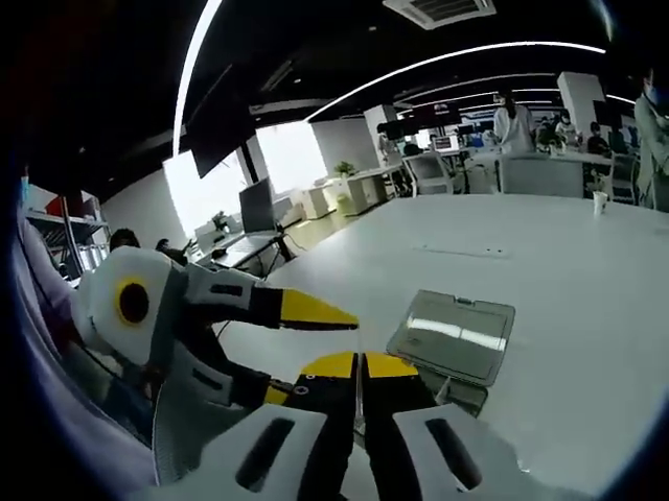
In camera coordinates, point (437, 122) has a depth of 2311 mm.
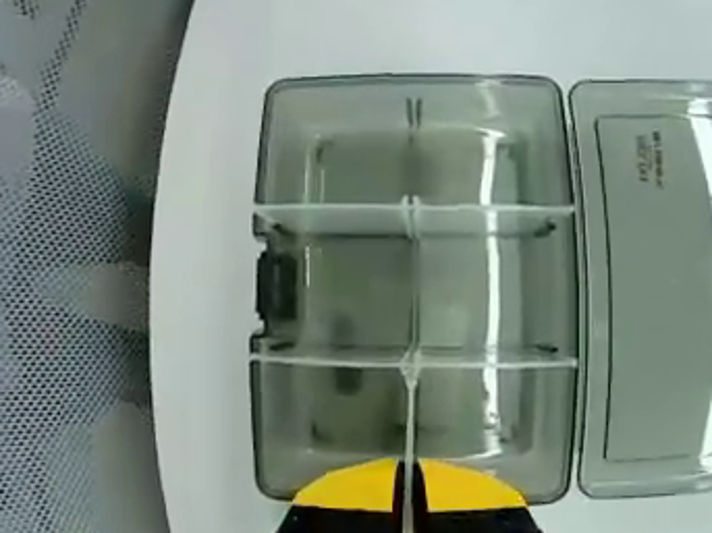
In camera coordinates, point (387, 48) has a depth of 205 mm.
